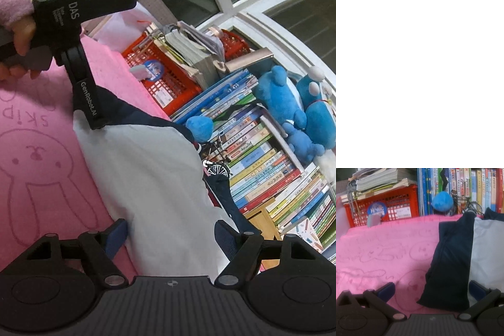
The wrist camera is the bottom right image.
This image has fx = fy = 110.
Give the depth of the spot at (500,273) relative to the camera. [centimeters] That's 13.1 cm.
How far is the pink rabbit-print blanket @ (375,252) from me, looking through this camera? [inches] 10.3 in.
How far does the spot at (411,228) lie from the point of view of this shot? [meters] Somewhere near 0.344 m.
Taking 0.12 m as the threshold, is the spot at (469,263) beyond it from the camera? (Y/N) Y
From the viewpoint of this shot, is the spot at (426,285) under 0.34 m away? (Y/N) Y
